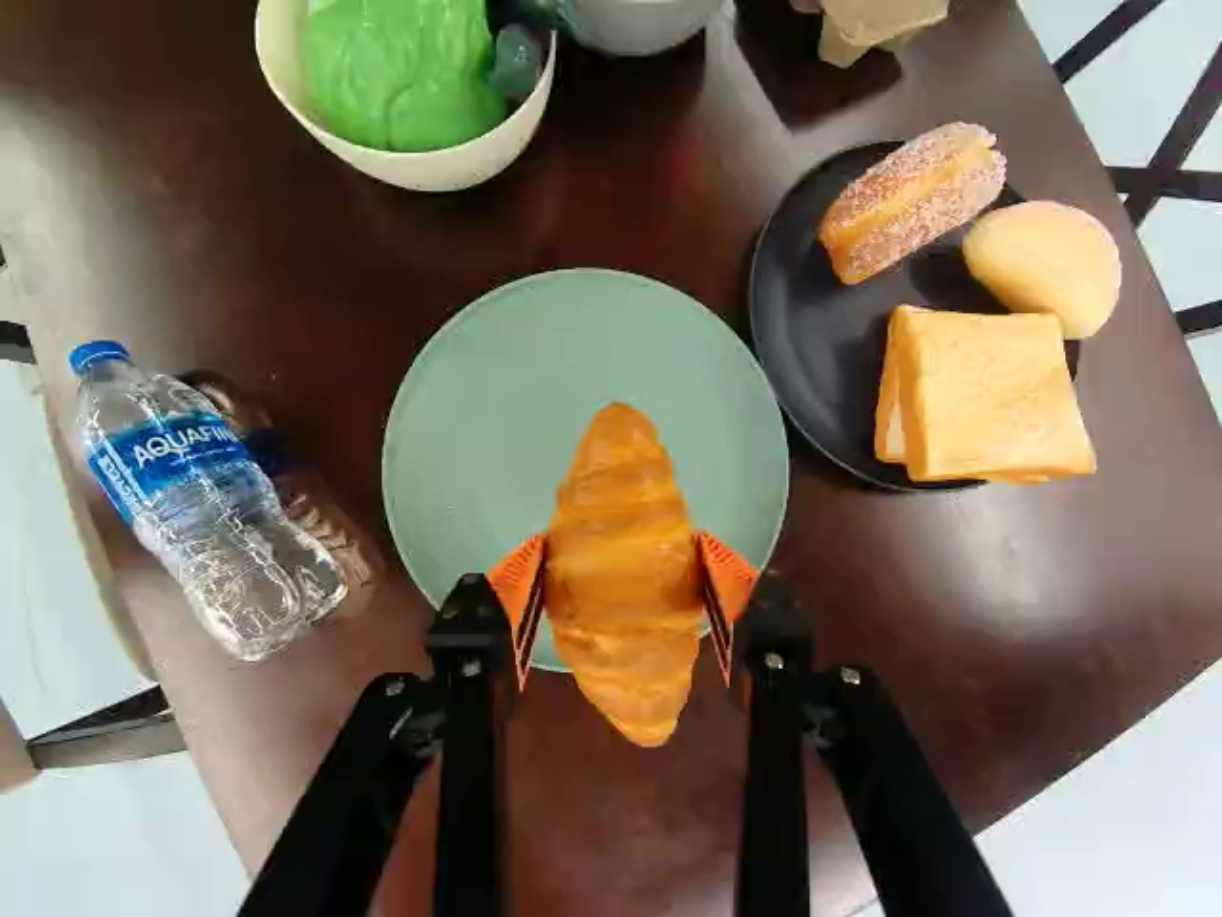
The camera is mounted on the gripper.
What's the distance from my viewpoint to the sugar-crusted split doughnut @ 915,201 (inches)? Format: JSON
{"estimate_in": 10.9}
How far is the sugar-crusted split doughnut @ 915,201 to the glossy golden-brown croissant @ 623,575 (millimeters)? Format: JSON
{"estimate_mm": 292}
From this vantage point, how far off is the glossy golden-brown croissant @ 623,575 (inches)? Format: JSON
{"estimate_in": 6.5}
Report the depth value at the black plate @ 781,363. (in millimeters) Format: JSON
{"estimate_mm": 316}
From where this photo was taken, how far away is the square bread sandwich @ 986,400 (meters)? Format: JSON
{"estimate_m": 0.287}
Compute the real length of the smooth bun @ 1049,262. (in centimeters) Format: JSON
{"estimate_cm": 10.4}
